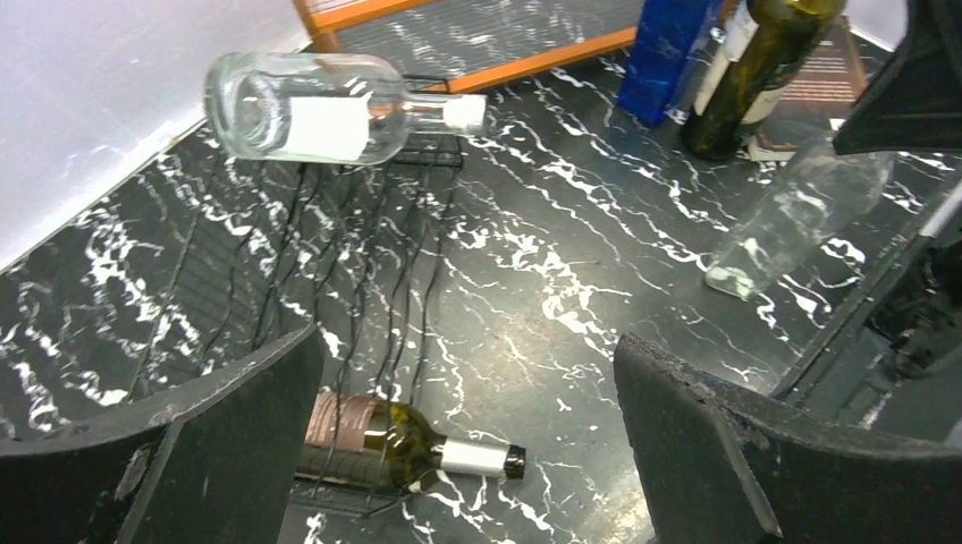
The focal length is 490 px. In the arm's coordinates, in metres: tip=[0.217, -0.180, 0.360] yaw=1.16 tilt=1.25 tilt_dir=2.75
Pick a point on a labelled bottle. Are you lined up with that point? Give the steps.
Labelled bottle: at (302, 107)
Going straight down, the gripper lands at: (488, 427)
Error right in the image ≈ -0.154 m
Error up in the image ≈ 0.248 m
Image right, in the arm's axes = (cos(yaw), sin(yaw)) = (cos(1.16), sin(1.16)) = (0.399, 0.917)
Image up, in the arm's axes = (-sin(yaw), cos(yaw)) = (-0.917, 0.399)
Move = error right · image right + error up · image up = -0.154 · (0.399, 0.917) + 0.248 · (-0.917, 0.399) = (-0.289, -0.042) m
New position = tip + move = (0.217, -0.180) + (-0.289, -0.042) = (-0.072, -0.222) m
Length of the move = √((-0.289)² + (-0.042)²) = 0.292 m
Lined up (within 0.02 m)? 0.292 ≥ 0.02, so no
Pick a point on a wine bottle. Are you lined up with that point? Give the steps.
Wine bottle: at (776, 28)
Going straight down, the gripper lands at: (488, 427)
Error right in the image ≈ 0.243 m
Error up in the image ≈ 0.299 m
Image right, in the arm's axes = (cos(yaw), sin(yaw)) = (cos(1.16), sin(1.16)) = (0.399, 0.917)
Image up, in the arm's axes = (-sin(yaw), cos(yaw)) = (-0.917, 0.399)
Move = error right · image right + error up · image up = 0.243 · (0.399, 0.917) + 0.299 · (-0.917, 0.399) = (-0.177, 0.342) m
New position = tip + move = (0.217, -0.180) + (-0.177, 0.342) = (0.040, 0.162) m
Length of the move = √((-0.177)² + 0.342²) = 0.385 m
Lined up (within 0.02 m)? 0.385 ≥ 0.02, so no
